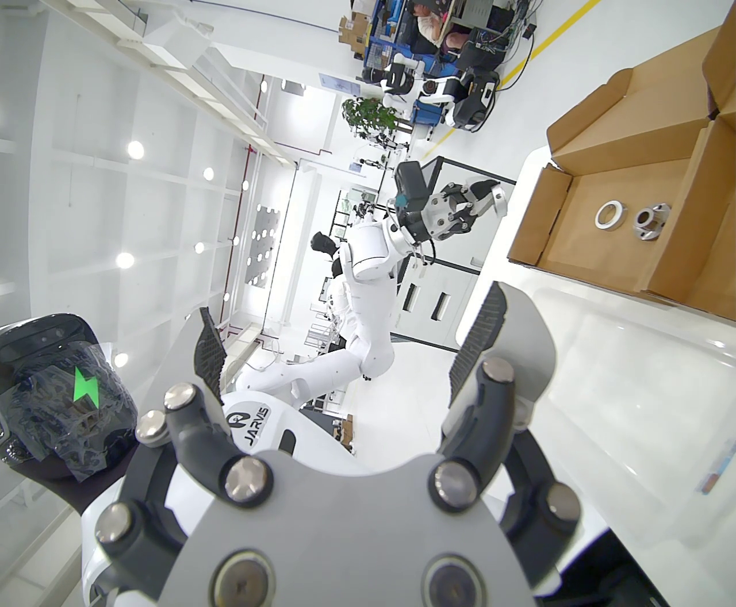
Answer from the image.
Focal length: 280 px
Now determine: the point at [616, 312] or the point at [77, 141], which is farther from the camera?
point at [77, 141]

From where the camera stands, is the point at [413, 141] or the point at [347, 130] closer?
point at [413, 141]

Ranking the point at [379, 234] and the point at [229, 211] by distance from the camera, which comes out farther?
point at [229, 211]

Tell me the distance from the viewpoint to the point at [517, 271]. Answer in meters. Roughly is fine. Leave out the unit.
0.7

